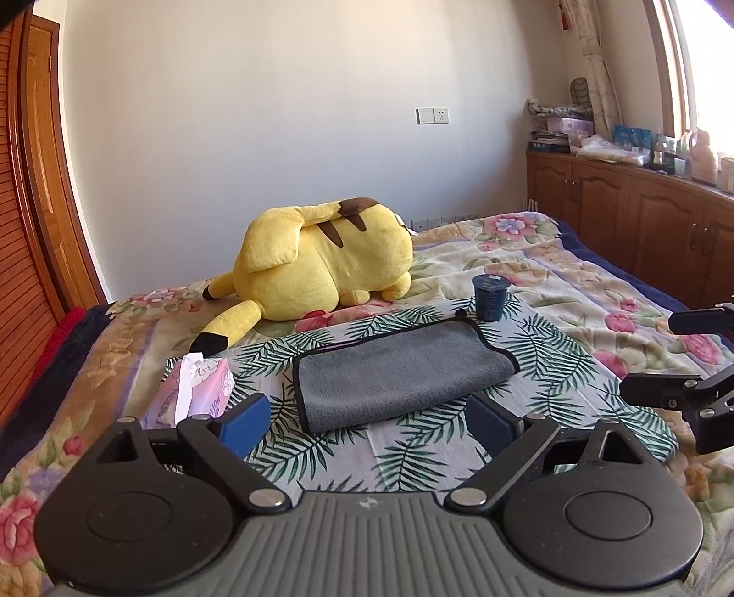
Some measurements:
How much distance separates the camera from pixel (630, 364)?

Pixel (630, 364) sits about 428 millimeters away.

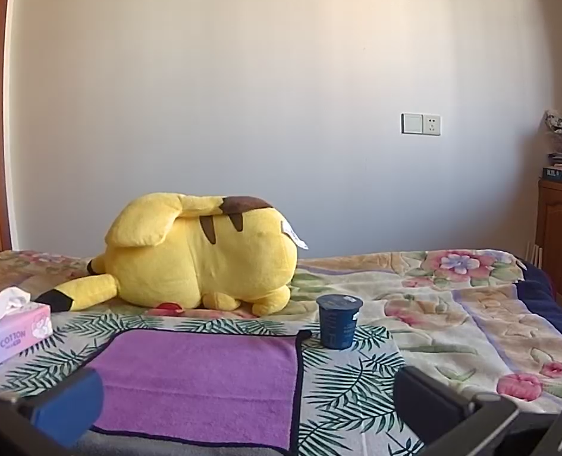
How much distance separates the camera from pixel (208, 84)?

Pixel (208, 84) sits about 1722 millimeters away.

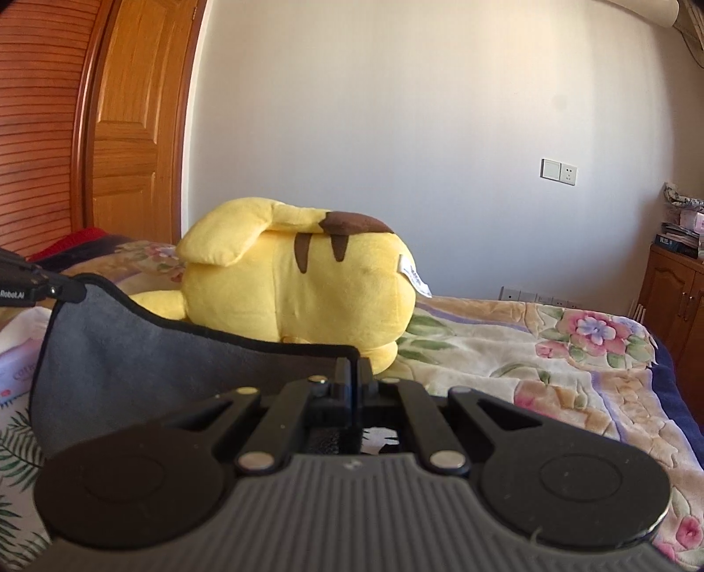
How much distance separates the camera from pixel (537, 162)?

Pixel (537, 162) sits about 1116 millimeters away.

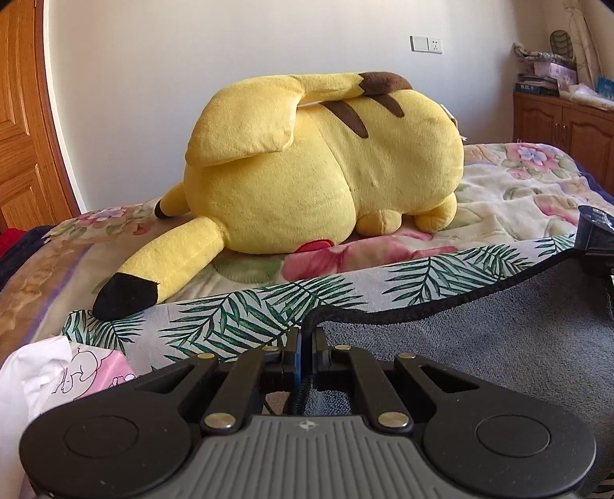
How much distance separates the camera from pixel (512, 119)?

Pixel (512, 119) sits about 1235 millimeters away.

